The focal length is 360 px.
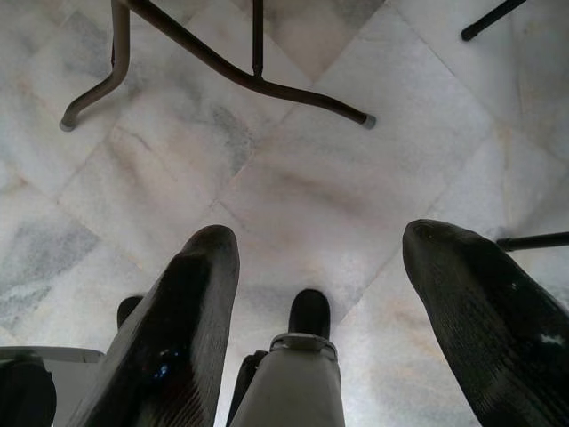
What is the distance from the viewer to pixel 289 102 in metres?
0.70

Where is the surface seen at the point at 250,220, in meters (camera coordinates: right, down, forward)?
(-0.066, 0.018, 0.672)

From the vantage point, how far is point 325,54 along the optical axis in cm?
71.8

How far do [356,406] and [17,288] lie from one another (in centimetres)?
67.0

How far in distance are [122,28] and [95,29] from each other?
420 mm

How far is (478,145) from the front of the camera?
666mm

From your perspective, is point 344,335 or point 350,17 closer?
point 344,335

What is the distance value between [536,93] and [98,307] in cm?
91.7

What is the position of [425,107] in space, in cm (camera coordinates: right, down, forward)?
(26.7, -19.7, 68.5)

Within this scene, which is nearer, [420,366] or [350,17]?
[420,366]

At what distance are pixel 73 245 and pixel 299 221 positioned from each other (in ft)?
1.45

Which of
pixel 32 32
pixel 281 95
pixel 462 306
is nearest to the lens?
pixel 462 306

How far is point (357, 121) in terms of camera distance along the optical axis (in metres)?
0.66

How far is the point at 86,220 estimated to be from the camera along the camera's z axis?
702 mm

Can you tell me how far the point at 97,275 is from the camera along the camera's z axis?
0.68 meters

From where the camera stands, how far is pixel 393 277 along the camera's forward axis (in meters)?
0.64

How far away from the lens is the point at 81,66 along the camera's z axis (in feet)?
2.54

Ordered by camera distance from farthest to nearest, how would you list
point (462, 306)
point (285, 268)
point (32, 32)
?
point (32, 32), point (285, 268), point (462, 306)

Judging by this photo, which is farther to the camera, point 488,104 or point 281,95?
point 488,104

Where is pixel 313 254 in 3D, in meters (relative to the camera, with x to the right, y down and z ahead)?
(0.050, 0.081, 0.652)

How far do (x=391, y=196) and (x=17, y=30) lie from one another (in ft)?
3.00

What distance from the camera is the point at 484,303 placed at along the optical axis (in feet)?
0.21

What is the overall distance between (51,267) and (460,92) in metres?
0.86
